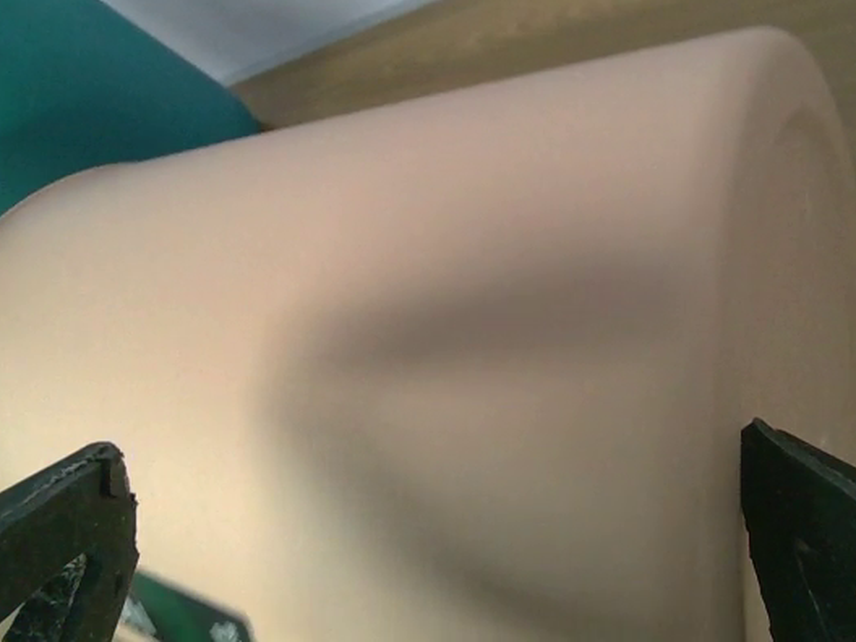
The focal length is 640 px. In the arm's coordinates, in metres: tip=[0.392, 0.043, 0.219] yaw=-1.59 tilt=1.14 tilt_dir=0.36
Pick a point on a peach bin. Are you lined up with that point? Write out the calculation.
Peach bin: pixel (430, 350)
Where the gripper would land if lowered vertically: (465, 481)
Error right in the image ≈ -0.003 m
Error up in the image ≈ 0.021 m
Image right, in the arm's axes = (cos(yaw), sin(yaw)) = (cos(-1.59), sin(-1.59)) = (-0.019, -1.000)
Image up, in the arm's axes = (-sin(yaw), cos(yaw)) = (1.000, -0.019)
Move = error right * image right + error up * image up = -0.003 * (-0.019, -1.000) + 0.021 * (1.000, -0.019) = (0.021, 0.003) m
Goal = tip + move = (0.392, 0.043) + (0.021, 0.003) = (0.413, 0.046) m
Distance to move = sqrt(0.021^2 + 0.003^2) = 0.021 m
Lined up (within 0.02 m)? 0.021 >= 0.02, so no
